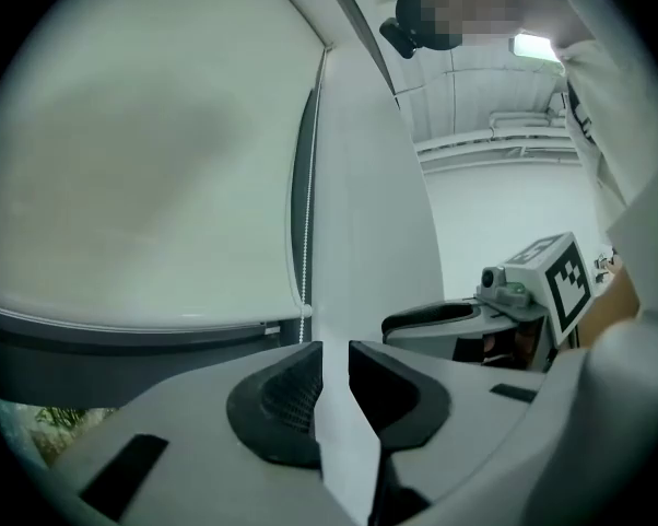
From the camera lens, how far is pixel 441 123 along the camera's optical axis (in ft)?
4.14

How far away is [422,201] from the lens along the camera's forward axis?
236mm

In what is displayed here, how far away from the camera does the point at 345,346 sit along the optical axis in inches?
10.77

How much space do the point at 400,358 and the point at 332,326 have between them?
0.756 ft

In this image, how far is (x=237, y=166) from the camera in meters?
0.22

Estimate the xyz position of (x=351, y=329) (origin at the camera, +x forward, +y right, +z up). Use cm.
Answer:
(27.3, 3.9, -11.7)

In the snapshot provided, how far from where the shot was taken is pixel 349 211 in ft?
1.02

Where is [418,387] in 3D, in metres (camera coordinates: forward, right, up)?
(0.046, 0.032, -0.045)

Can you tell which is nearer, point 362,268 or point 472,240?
point 362,268

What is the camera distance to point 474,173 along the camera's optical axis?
142.8cm

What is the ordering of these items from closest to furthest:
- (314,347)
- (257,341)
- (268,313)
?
(314,347) < (268,313) < (257,341)

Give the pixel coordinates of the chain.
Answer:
[304,267]

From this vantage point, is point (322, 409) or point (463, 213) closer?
point (322, 409)

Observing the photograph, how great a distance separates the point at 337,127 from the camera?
37.1 cm

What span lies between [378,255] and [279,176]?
25.6 centimetres

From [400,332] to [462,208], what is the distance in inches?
81.21

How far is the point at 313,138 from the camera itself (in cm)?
38.2

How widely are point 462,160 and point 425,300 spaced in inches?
92.27
